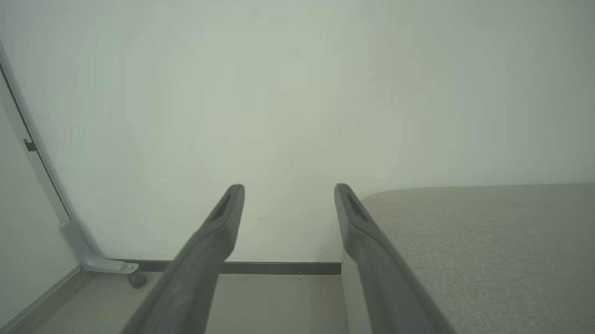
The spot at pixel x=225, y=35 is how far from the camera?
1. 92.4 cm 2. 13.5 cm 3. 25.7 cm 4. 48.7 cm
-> 4.
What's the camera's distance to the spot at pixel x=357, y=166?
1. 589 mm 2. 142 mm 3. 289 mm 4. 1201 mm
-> 1.
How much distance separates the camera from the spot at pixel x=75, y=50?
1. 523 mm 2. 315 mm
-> 1.
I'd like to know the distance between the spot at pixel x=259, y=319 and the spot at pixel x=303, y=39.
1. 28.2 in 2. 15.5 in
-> 1.
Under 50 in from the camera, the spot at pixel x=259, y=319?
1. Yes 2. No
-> 1.
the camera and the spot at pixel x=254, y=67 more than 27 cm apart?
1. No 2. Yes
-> 2.
